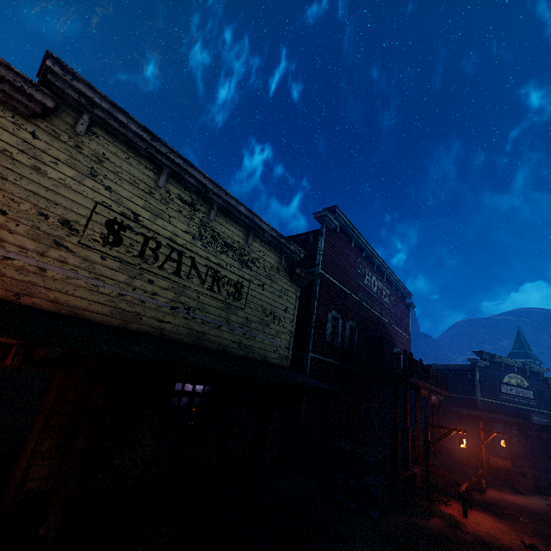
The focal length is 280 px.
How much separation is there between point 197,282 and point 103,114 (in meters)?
4.48

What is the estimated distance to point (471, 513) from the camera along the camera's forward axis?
1127cm

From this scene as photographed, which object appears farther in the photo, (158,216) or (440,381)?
(440,381)

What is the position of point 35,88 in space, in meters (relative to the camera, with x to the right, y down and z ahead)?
(-4.50, -3.52, 5.17)

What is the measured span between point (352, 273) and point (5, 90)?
15139 mm

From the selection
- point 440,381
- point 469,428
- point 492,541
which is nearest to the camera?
point 492,541

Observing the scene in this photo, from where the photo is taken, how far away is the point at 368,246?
1789 centimetres

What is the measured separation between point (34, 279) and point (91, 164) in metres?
2.71

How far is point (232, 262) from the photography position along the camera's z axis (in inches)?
353

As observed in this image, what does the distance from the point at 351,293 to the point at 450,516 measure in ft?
33.2

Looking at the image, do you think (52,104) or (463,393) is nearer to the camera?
(52,104)

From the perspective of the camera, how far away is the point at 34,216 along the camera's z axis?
5215 mm

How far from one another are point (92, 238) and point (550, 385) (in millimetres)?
38191

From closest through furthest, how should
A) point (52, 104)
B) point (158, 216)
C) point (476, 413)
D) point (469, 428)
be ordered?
point (52, 104) → point (158, 216) → point (476, 413) → point (469, 428)

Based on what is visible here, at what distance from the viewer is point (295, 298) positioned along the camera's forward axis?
1147 centimetres

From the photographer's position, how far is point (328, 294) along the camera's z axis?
13.9 metres

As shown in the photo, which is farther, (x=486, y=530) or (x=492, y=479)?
(x=492, y=479)

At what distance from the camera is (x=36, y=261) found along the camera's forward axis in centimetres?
516

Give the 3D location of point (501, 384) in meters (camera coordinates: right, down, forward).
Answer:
(19.73, 9.51, 24.05)

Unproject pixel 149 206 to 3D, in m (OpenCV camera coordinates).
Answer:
(-3.20, -1.76, 6.98)

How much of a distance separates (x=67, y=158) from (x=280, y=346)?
27.0ft

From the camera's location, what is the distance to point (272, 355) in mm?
10000

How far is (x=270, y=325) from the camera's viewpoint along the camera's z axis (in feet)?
33.1
